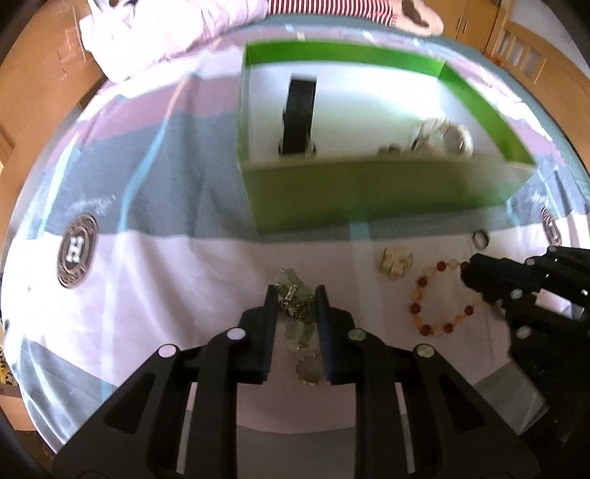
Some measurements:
camera distance difference pixel <337, 84> vs pixel <466, 250> (metres)	0.086
camera range to pixel <257, 388> (metres)	0.117
camera distance difference pixel <274, 111> vs pixel <455, 237> (metres)	0.061
farther target (pixel <331, 418>, pixel <433, 380>)	pixel <331, 418>
Euclidean pixel <274, 111>–pixel <466, 250> (metres)	0.238
dist pixel <331, 418> to pixel <257, 388> (metres)	0.052
line length pixel <433, 380> to pixel <337, 84> (metres)	0.309
